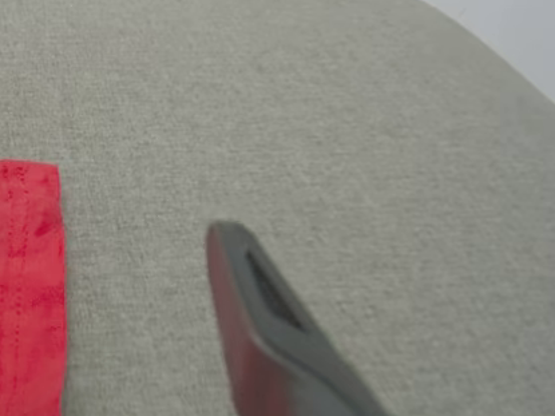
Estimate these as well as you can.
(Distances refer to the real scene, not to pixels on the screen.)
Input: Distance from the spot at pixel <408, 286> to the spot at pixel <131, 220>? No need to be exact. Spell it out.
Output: nine centimetres
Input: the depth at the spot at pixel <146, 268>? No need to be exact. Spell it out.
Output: twenty centimetres
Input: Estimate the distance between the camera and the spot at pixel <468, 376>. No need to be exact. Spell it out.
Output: twenty-one centimetres
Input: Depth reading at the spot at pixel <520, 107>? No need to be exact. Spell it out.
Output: thirty-four centimetres
